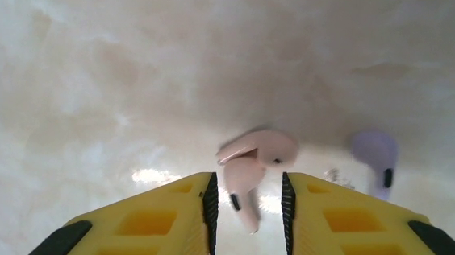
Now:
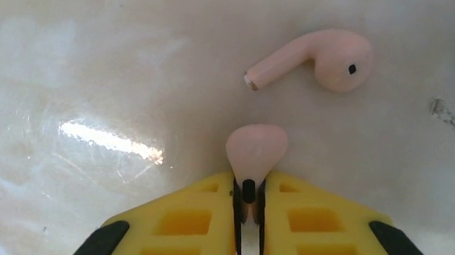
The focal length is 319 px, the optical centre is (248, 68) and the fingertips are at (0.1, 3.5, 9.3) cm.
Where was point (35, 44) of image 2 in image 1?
[81, 157]
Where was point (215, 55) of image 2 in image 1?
[183, 154]
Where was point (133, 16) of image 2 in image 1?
[132, 135]
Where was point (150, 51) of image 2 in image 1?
[145, 154]
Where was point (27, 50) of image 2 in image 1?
[78, 161]
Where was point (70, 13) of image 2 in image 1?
[98, 137]
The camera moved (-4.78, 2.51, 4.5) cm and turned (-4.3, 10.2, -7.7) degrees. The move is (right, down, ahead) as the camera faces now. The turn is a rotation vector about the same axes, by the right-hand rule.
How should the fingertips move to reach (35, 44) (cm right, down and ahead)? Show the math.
Same point in image 1: (81, 157)
Lens distortion: small
Without the rotation = (81, 157) rotated by (4.3, -10.2, 7.7) degrees = (-6, 111)
Parallax in y = 111 - 44 = 67 px
Pixels from centre = 111 - 68 = 43 px
Depth = (focal length * move down - pixels from centre * move ahead) / parallax = (319 * 2.51 - 43 * 4.5) / 67 = (800.69 - 193.5) / 67 = 607.19 / 67 = 9.1 cm
Right of the camera: about -6.2 cm
Down from the camera: about -0.7 cm
Offset = (right, down, depth) - fingertips = (-6.2, -0.7, 9.1) - (0.1, 3.5, 9.3) = (-6.3, -4.2, -0.2) cm
Is that point where the fingertips would close? no
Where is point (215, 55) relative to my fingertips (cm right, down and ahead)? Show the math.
Same point in image 1: (183, 154)
Lens distortion: small
Without the rotation = (183, 154) rotated by (4.3, -10.2, 7.7) degrees = (113, 119)
Parallax in x = 113 - 215 = -102 px
Pixels from centre = 113 - 248 = -135 px
Depth = (focal length * move right - pixels from centre * move ahead) / parallax = (319 * (-4.78) - (-135) * 4.5) / (-102) = (-1524.82 - (-607.5)) / (-102) = -917.32 / (-102) = 9.0 cm
Right of the camera = (x - centre x) * depth / focal length = (215 - 248) * 9.0 / 319 = -0.9 cm
Down from the camera = (y - centre y) * depth / focal length = (55 - 68) * 9.0 / 319 = -0.4 cm
Offset = (right, down, depth) - fingertips = (-0.9, -0.4, 9.0) - (0.1, 3.5, 9.3) = (-1.0, -3.9, -0.3) cm
Is that point where the fingertips would close? no
